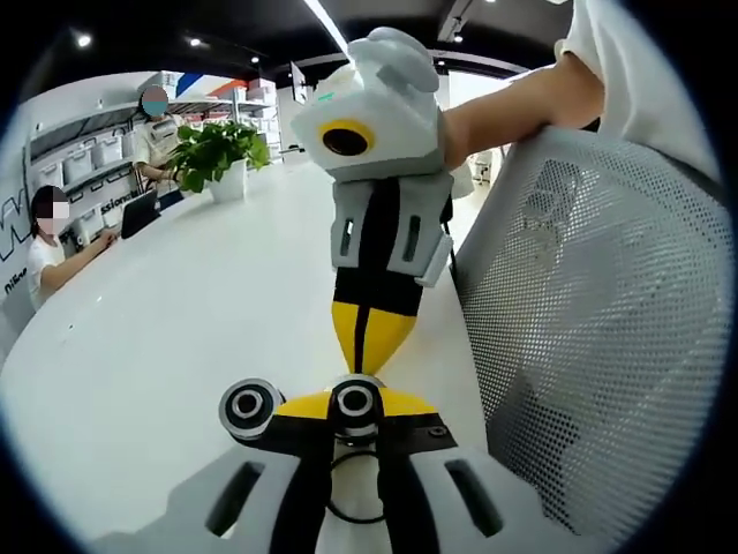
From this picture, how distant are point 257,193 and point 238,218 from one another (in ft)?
0.91

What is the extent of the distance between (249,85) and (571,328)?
5398 mm

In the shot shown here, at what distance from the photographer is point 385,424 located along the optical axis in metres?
0.08

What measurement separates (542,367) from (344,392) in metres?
0.13

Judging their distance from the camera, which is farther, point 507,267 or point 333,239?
point 507,267

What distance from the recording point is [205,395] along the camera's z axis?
0.14 metres

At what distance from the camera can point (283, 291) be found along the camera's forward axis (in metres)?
0.24

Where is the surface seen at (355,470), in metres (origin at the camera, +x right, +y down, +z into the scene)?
(-0.005, 0.102, 0.103)

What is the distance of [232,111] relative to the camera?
254.6 cm

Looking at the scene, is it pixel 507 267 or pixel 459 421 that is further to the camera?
pixel 507 267

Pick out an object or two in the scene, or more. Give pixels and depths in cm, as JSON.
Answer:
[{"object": "wheel", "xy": [355, 402], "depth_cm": 11.9}]

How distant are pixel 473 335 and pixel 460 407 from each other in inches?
3.22

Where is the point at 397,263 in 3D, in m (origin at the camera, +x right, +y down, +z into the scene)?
(0.018, -0.010, 0.134)

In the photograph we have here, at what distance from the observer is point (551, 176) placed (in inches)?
6.04

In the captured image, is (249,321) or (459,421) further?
(249,321)

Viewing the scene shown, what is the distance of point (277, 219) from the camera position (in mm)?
449

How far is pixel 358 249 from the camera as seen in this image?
0.495 feet

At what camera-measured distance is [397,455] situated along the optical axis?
0.201 feet
